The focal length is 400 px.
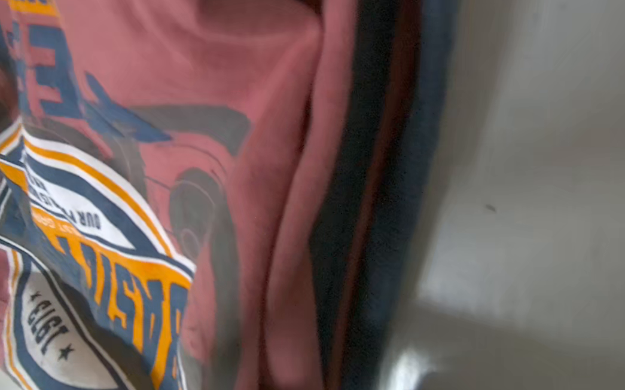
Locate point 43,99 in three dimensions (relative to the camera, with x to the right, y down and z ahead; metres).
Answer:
(-0.105, -0.035, 0.147)

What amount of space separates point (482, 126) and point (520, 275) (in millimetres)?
28

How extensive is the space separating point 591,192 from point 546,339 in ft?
0.091

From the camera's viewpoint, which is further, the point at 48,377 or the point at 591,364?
the point at 48,377

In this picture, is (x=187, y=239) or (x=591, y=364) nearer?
(x=591, y=364)

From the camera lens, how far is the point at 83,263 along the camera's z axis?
0.166m

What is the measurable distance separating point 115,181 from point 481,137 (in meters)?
0.116

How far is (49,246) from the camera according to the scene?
0.599ft

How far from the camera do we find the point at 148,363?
151 millimetres

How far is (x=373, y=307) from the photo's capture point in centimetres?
10.0

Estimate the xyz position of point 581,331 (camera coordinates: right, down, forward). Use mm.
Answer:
(48, 23, 77)

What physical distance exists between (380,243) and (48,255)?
0.571 ft

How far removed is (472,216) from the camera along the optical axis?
0.085m

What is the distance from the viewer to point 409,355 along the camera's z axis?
9.8 cm

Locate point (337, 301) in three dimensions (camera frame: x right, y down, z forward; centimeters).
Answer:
(0.6, 2.4, 9.8)

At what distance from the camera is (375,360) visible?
0.103 metres

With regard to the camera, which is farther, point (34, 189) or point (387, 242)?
point (34, 189)

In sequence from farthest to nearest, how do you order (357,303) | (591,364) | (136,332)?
(136,332) → (357,303) → (591,364)

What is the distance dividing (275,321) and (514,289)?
49 millimetres

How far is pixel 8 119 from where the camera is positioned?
0.193 metres

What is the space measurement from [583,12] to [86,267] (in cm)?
18.1

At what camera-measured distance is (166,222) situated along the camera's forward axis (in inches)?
4.87

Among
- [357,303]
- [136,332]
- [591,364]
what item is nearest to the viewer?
[591,364]
